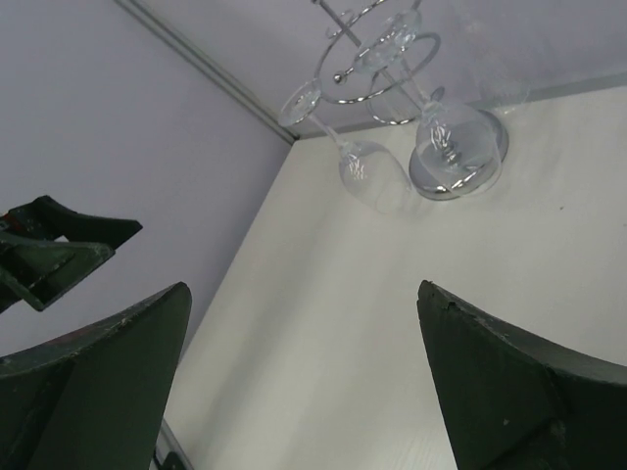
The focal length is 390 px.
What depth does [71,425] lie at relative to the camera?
74 millimetres

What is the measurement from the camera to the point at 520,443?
78 mm

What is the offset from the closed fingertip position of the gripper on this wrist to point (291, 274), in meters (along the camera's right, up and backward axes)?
(-0.037, -0.047, -0.569)

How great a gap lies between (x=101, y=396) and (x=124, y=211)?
2.693ft

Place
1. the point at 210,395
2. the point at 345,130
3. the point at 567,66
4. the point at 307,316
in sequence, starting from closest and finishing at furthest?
the point at 567,66, the point at 307,316, the point at 210,395, the point at 345,130

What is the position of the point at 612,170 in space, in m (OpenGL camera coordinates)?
(0.316, 0.071, -0.400)

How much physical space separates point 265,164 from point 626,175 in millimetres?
767

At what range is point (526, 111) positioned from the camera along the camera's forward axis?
51.4cm

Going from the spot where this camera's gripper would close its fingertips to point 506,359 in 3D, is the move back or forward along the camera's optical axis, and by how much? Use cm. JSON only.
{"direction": "back", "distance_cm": 6.6}

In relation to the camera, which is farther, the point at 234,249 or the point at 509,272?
the point at 234,249

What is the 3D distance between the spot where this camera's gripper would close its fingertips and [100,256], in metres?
0.297

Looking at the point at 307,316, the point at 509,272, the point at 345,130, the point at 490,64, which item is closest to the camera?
the point at 509,272

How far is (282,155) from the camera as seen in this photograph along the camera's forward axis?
1.025 meters

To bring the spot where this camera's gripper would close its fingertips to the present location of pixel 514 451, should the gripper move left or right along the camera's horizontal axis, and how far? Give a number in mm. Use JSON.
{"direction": "right", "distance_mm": 46}

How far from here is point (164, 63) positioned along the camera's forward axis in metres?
0.829

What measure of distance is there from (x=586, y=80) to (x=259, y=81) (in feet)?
2.056

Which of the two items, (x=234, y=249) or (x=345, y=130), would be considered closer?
(x=345, y=130)

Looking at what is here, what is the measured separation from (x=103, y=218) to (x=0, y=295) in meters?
0.126

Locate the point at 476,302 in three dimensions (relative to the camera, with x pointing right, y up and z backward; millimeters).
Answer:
(187, -73, -437)

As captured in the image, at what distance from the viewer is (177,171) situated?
2.863 feet

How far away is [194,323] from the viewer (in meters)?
0.935

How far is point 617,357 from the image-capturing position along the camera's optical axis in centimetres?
32.5

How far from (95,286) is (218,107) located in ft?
1.599

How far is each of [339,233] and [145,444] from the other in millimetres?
579

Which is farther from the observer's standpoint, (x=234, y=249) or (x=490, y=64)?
(x=234, y=249)

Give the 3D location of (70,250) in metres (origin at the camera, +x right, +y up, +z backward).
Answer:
(-0.230, -0.011, -0.360)

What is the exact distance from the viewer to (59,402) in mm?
70
